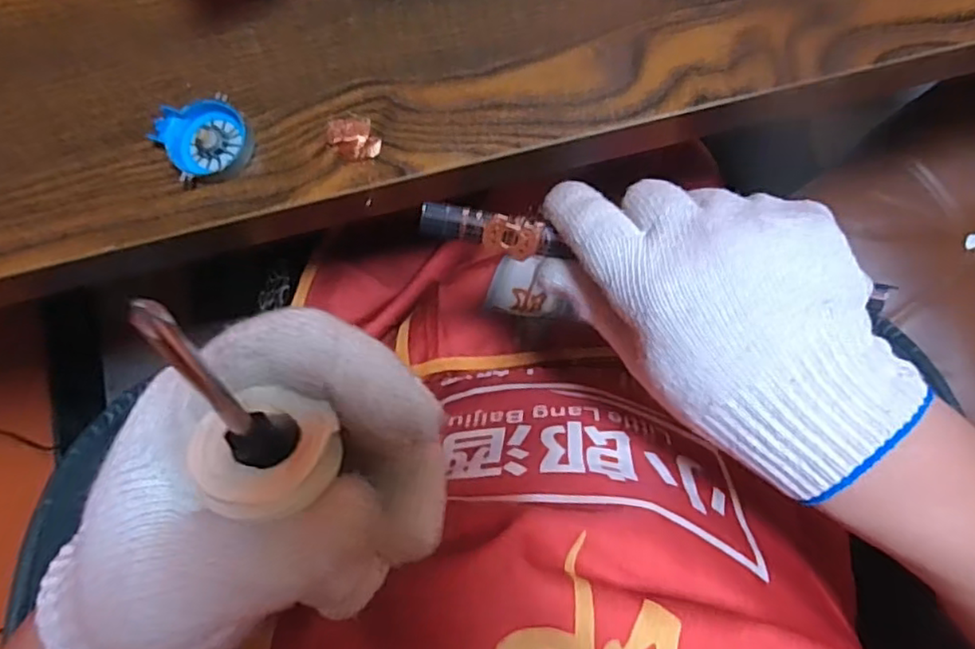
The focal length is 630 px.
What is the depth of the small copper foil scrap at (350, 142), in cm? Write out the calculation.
Edges: (326, 141), (382, 141)
Real size ≈ 2.8 cm
Size in pixels = 382 - 326 = 56 px
Distance = focal length · real size / size in pixels = 630 · 2.8 / 56 = 31.5 cm
